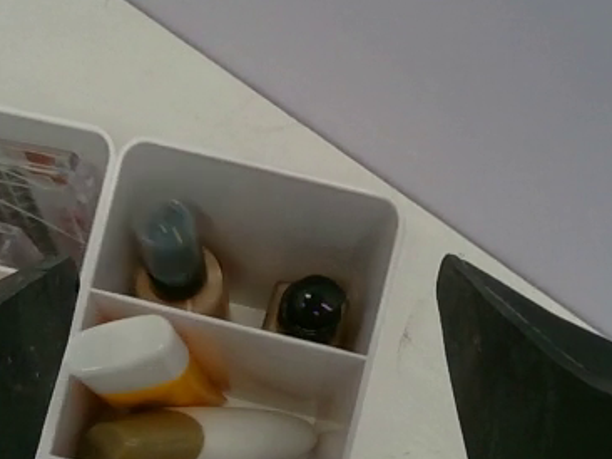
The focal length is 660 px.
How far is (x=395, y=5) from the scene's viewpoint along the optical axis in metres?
0.273

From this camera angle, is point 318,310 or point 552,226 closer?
point 318,310

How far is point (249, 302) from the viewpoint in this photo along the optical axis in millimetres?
305

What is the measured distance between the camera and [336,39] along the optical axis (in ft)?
1.032

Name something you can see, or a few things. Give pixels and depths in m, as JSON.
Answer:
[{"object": "white box", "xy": [249, 173], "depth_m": 0.216}]

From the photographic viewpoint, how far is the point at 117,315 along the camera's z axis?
219 mm

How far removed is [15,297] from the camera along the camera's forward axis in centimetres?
11.8

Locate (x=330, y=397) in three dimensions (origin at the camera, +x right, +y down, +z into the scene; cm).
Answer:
(0.9, 6.2, 24.5)

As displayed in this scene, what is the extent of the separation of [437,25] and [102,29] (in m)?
0.234

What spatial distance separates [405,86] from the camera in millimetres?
308

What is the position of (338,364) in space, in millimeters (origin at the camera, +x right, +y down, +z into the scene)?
(10, 44, 216)

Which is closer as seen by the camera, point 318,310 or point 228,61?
point 318,310

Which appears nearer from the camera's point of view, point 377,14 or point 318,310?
point 318,310

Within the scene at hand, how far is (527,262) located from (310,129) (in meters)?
0.142

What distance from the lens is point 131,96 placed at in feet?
1.263

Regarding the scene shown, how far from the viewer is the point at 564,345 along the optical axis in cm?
9.6

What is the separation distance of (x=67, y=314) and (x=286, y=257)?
0.121 metres

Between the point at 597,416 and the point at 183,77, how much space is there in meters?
0.354
